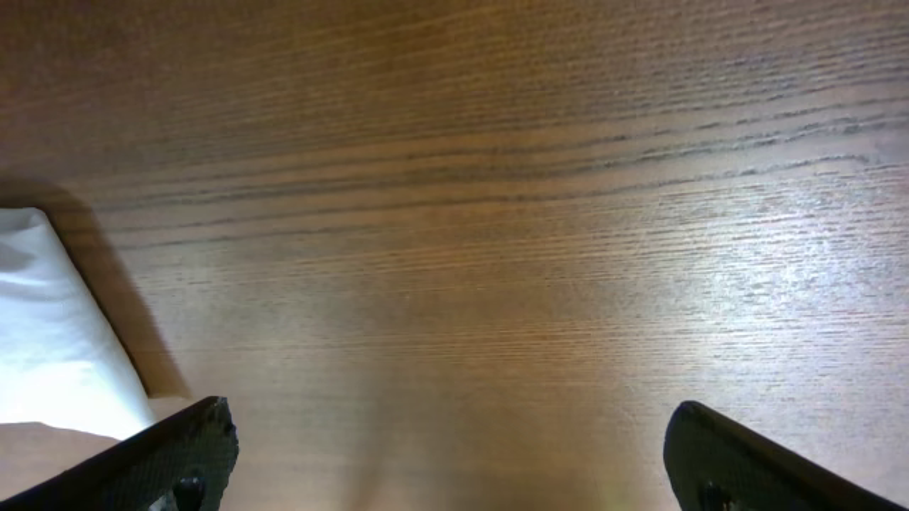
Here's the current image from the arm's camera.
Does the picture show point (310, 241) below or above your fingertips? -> Above.
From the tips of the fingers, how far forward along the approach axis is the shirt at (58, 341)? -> 13.6 centimeters.
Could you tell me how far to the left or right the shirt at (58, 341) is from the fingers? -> 21.8 centimeters to the left.
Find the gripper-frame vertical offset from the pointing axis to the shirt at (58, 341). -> 7.8 centimeters down.
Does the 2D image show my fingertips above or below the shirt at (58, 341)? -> Below.
